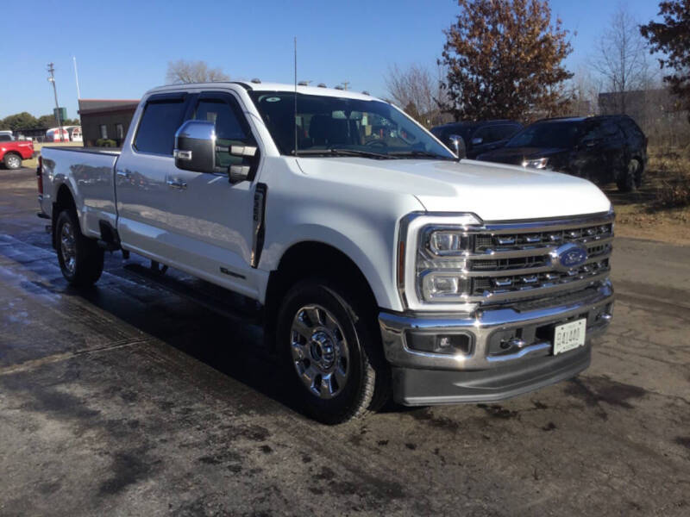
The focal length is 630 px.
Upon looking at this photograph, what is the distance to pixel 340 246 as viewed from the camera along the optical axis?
11.6 feet

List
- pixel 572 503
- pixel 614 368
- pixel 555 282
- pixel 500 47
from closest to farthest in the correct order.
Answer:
1. pixel 572 503
2. pixel 555 282
3. pixel 614 368
4. pixel 500 47

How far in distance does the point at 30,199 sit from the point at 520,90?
15.3m

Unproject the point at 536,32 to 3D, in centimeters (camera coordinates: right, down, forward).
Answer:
(564, -668, 1853)

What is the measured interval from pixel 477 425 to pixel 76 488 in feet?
7.49

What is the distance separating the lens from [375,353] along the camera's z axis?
3.51m

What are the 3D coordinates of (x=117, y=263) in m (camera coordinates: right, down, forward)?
(-3.21, 0.07, 8.87)

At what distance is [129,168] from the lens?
5781mm

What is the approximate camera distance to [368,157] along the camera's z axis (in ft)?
14.4

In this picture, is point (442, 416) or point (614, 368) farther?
point (614, 368)

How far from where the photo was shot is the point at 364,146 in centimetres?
466

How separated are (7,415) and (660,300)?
6.04 m

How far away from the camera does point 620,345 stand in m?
5.24

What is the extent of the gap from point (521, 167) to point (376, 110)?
1.38 m

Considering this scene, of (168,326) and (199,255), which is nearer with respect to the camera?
(199,255)

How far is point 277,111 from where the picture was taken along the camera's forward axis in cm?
455

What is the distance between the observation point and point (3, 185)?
79.3 feet

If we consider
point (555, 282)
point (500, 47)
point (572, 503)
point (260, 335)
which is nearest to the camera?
point (572, 503)

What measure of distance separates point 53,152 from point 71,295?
1.76 metres

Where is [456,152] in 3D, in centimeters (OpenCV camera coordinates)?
(99, -95, 559)

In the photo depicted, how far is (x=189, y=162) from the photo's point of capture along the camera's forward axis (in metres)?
4.30

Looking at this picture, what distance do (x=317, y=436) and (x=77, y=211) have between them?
4587 millimetres

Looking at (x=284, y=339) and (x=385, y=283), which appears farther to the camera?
(x=284, y=339)
